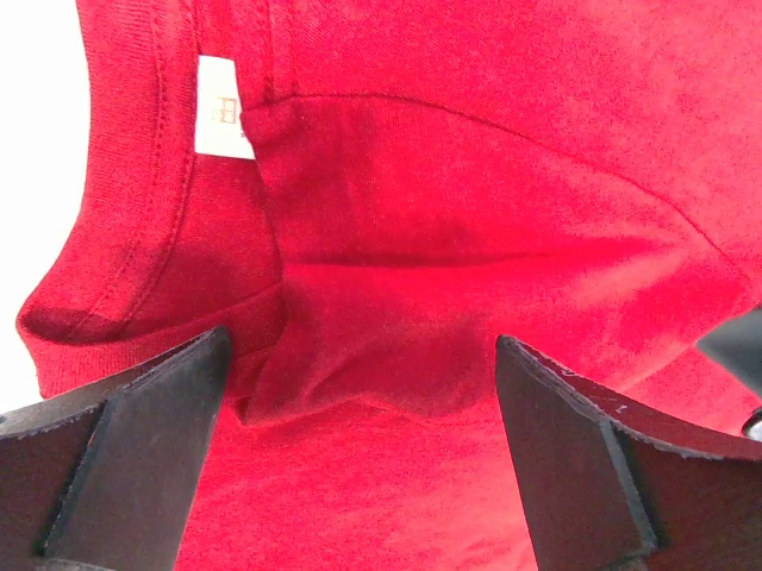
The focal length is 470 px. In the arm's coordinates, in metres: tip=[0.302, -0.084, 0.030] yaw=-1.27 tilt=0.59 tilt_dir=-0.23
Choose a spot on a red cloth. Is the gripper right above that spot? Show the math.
Red cloth: at (480, 169)
Going straight down, the gripper lands at: (360, 343)
Offset right in the picture ~ 0.046 m
Offset up in the picture ~ 0.051 m
Picture right, in the arm's axes = (cos(yaw), sin(yaw)) = (cos(-1.27), sin(-1.27)) = (0.296, -0.955)
Picture up, in the arm's axes = (-sin(yaw), cos(yaw)) = (0.955, 0.296)
Move = offset right * picture right + offset up * picture up = 0.046 * (0.296, -0.955) + 0.051 * (0.955, 0.296) = (0.062, -0.029) m
New position = tip + move = (0.302, -0.084) + (0.062, -0.029) = (0.364, -0.113) m
Length of the move = sqrt(0.062**2 + (-0.029)**2) = 0.068 m
Lined up (within 0.02 m)? 0.068 >= 0.02, so no
